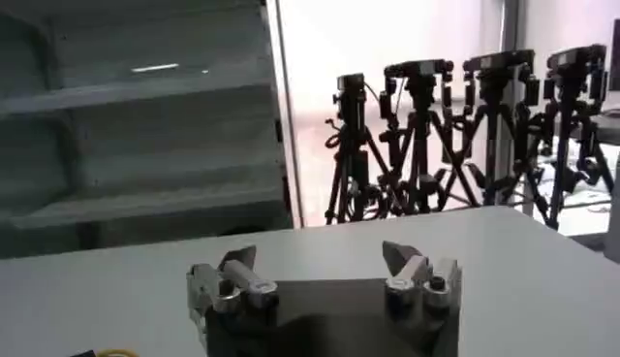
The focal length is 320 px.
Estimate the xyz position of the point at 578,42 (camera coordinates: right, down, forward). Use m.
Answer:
(1.244, -0.667, 1.491)

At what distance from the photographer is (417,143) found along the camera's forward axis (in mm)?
1179

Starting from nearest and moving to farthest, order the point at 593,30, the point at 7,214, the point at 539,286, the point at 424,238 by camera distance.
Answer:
1. the point at 539,286
2. the point at 424,238
3. the point at 7,214
4. the point at 593,30

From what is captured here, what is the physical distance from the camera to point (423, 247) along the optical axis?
453 mm

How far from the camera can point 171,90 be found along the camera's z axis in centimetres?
95.3

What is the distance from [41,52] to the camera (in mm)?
1247

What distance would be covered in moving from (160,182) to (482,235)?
1.185 m

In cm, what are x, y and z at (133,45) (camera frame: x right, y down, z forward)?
(-73.2, -56.3, 128.6)

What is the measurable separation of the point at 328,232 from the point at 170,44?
1.163 meters

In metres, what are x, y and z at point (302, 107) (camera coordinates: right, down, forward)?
(-0.052, -0.361, 1.501)

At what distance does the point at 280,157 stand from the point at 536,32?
140.3 centimetres

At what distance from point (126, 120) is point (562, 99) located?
5.612ft

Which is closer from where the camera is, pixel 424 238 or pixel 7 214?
pixel 424 238

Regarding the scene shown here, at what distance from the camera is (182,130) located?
1343 millimetres

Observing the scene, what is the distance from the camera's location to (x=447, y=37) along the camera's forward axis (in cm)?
149.8

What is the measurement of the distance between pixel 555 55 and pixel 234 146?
4.229 feet

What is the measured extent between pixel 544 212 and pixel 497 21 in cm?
91.3

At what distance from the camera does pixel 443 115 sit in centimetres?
125.5

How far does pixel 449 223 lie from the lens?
1.697 ft

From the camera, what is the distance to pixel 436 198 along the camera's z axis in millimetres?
1387

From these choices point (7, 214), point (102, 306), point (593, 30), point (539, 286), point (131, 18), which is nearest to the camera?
point (539, 286)

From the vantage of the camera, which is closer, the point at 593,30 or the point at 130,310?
the point at 130,310

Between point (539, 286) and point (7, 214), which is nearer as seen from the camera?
point (539, 286)
